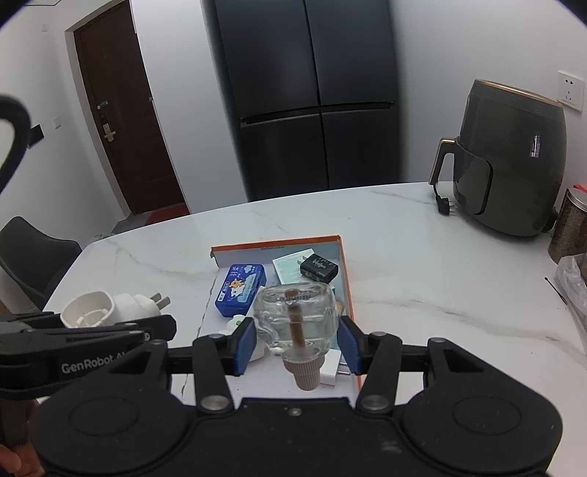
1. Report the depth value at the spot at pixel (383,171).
56.0 in
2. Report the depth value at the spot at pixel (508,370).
10.2 in
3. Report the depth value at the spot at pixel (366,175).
56.3 in
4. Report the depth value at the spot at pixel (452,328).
13.0 in
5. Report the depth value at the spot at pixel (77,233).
64.8 in
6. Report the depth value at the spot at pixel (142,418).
1.8 in
